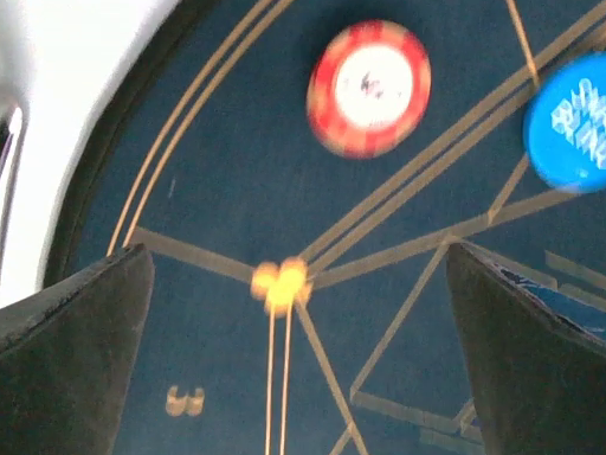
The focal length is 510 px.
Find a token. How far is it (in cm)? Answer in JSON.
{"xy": [371, 79], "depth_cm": 17.4}
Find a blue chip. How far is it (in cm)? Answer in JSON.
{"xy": [590, 127], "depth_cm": 19.1}
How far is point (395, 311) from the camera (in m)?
0.22
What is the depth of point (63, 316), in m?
0.09
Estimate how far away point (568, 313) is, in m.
0.09
